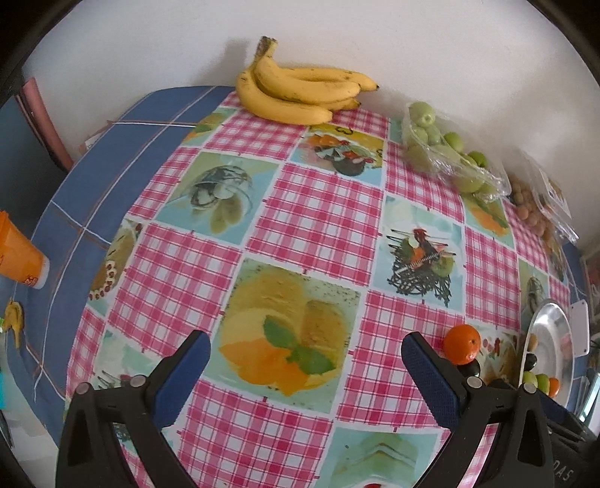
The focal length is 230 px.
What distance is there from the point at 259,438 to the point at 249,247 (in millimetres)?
178

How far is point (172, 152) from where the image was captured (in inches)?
10.49

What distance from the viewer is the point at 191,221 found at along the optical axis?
224mm

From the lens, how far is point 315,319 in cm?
19.8

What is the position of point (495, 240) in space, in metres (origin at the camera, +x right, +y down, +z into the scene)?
(0.281, -0.036, 0.251)

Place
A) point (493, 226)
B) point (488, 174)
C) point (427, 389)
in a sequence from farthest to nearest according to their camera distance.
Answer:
point (493, 226) > point (488, 174) > point (427, 389)

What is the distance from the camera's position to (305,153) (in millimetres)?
271

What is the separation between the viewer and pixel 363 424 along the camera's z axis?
16.3cm

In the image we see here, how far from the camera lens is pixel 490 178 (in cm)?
22.7

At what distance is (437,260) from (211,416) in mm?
279

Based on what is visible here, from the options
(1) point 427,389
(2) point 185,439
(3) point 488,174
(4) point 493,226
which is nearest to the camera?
(1) point 427,389

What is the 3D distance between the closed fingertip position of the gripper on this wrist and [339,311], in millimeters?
79

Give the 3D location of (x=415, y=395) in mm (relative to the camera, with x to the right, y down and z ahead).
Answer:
(106, 124, 175)

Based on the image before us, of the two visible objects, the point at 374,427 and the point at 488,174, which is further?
the point at 488,174

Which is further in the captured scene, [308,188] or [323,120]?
[323,120]

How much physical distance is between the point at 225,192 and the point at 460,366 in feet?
1.04

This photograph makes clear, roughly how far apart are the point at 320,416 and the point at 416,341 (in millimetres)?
123

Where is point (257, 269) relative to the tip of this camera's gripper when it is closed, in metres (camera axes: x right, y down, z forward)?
(-0.043, -0.030, 0.080)

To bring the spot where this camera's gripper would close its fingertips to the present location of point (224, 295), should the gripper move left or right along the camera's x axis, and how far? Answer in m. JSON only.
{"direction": "left", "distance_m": 0.072}

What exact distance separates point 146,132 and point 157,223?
0.23 m

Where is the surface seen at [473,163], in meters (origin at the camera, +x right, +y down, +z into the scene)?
(0.263, -0.157, 0.262)

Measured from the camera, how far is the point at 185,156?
10.32 inches

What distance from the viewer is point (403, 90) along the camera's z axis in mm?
287

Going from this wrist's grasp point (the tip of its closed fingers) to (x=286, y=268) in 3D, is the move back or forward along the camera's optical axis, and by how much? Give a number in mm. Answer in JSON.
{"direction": "forward", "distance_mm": 83}

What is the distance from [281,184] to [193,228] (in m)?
0.11

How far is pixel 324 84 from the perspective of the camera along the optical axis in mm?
251

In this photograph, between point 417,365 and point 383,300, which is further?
point 383,300
